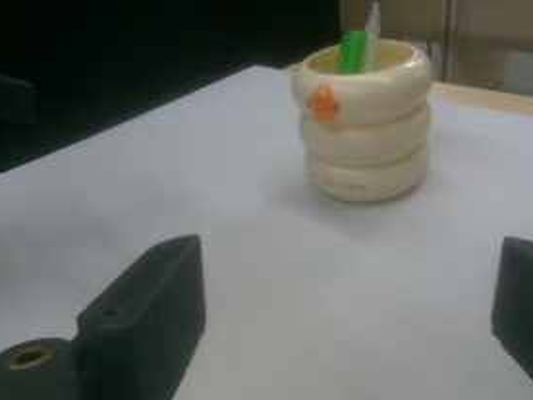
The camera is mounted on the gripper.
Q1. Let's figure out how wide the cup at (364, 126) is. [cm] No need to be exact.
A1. 9 centimeters

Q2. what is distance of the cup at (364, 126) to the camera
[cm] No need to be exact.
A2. 29 centimeters

